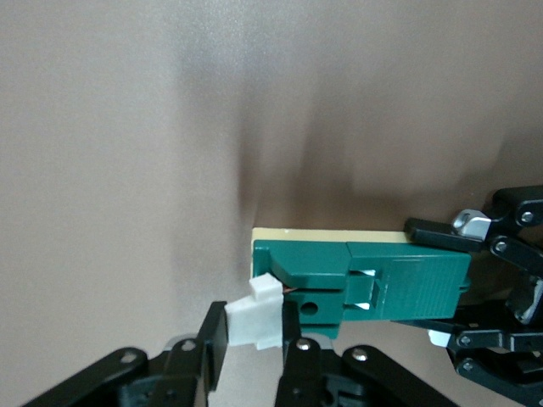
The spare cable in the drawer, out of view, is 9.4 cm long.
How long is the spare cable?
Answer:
The spare cable is 9.4 cm long.
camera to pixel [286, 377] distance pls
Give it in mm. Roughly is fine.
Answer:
The camera is 94mm from pixel [286, 377].
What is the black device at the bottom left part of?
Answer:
Gripper
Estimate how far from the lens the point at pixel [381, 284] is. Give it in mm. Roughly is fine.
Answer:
Roughly 175mm.
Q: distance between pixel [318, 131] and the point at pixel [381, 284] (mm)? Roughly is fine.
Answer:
Straight line: 89mm.
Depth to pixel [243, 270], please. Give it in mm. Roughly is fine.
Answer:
Roughly 204mm.
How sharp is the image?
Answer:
Slightly soft and grainy
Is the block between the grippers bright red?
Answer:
No, the block between the grippers is teal green.
